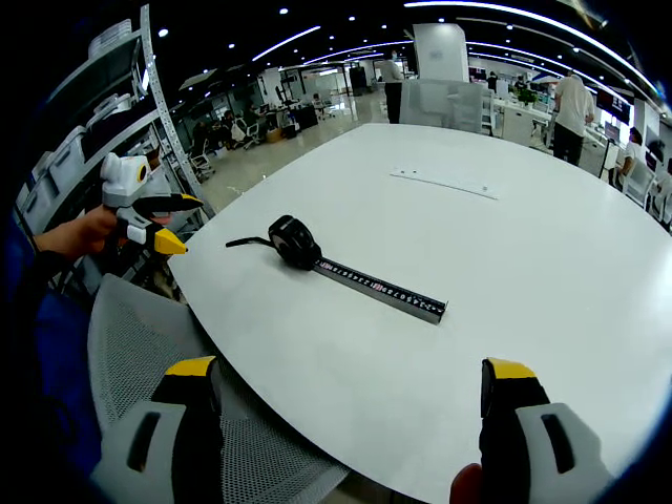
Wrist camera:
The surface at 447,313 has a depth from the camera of 28.1 cm.
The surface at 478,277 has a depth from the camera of 30.8 cm.
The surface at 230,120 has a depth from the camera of 449.8 cm.
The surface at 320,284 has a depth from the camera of 36.0 cm.
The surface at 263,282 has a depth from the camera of 38.6 cm.
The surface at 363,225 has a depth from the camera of 44.5 cm.
